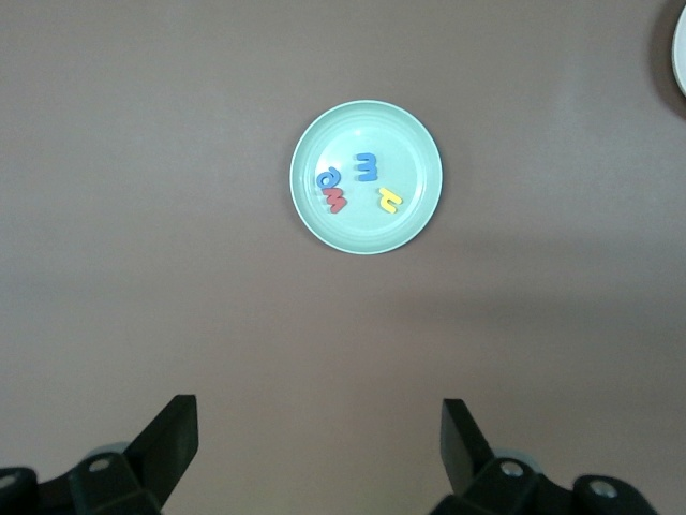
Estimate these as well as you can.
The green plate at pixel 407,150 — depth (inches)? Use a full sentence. The camera sees the green plate at pixel 407,150 at a depth of 21.9 in.
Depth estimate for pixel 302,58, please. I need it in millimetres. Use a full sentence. Pixel 302,58 appears at a camera distance of 549 mm.
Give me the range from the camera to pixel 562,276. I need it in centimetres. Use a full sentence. Pixel 562,276 appears at a camera distance of 58.3 cm.
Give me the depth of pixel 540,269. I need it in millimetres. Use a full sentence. The z-distance from the camera to pixel 540,269 is 582 mm.
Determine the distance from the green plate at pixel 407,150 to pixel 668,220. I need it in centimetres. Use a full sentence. The vector from the green plate at pixel 407,150 to pixel 668,220 has a length of 37.1 cm.
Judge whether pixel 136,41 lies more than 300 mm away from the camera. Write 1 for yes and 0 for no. 1
